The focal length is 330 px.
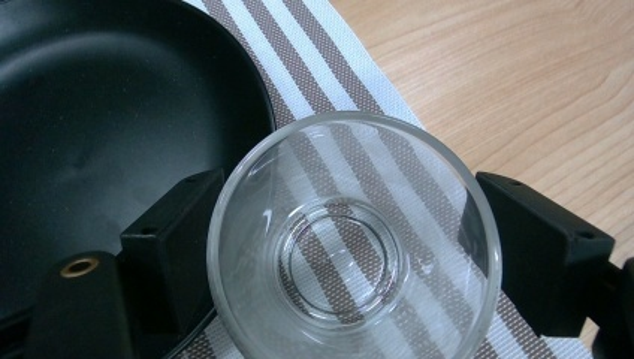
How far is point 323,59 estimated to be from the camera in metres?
0.197

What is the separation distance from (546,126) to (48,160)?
10.80 inches

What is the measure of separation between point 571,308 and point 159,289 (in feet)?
0.293

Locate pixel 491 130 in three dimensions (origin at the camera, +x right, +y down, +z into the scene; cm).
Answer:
(9.8, -2.8, 18.3)

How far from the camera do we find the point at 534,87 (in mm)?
190

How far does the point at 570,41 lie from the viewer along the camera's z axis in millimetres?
200

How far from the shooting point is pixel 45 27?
0.601 ft

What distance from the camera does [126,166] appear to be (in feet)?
0.560

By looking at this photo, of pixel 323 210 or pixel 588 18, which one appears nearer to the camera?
pixel 323 210

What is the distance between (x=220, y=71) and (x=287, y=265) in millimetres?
108

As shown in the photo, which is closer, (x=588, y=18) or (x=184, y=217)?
(x=184, y=217)

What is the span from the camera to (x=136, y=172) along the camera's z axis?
0.557 feet

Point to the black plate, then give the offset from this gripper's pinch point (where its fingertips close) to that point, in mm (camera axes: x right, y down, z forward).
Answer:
(96, 127), offset (-131, -36, 63)

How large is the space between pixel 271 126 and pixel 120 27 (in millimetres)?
115

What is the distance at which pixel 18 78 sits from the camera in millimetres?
183

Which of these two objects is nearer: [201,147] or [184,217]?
[184,217]

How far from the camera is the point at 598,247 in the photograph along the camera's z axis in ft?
0.211

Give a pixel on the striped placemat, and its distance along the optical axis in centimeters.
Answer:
(314, 68), 19.5 centimeters

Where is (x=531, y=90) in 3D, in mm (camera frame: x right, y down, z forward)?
(126, -53, 190)
